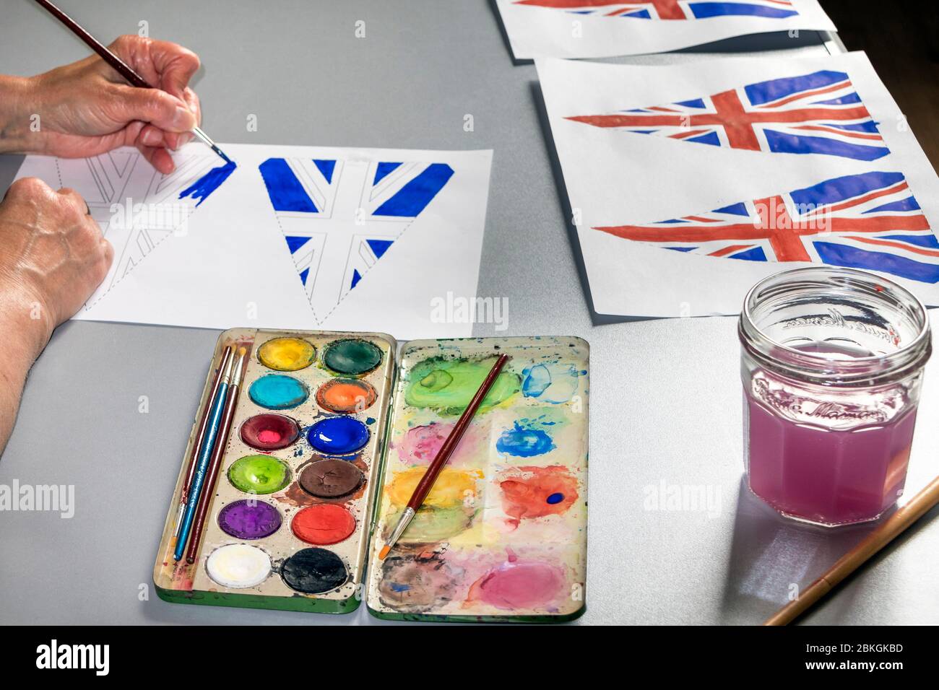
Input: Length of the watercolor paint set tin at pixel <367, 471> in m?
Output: 0.213 meters, roughly.
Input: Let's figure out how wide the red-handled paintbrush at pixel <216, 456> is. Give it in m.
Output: Around 0.006 meters, I'd say.
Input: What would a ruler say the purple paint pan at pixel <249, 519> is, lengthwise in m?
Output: I make the purple paint pan at pixel <249, 519> about 0.031 meters.
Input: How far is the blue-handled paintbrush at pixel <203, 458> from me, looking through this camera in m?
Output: Maybe 0.801 meters.
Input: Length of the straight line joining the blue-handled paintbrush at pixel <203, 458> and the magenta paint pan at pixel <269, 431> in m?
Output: I'd say 0.038 meters.
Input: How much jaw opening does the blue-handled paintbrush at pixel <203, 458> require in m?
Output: Best guess: 0.005 meters.
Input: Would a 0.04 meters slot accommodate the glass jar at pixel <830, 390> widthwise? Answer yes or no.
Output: No.
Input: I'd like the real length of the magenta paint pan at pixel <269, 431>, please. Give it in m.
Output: About 0.031 meters, I think.
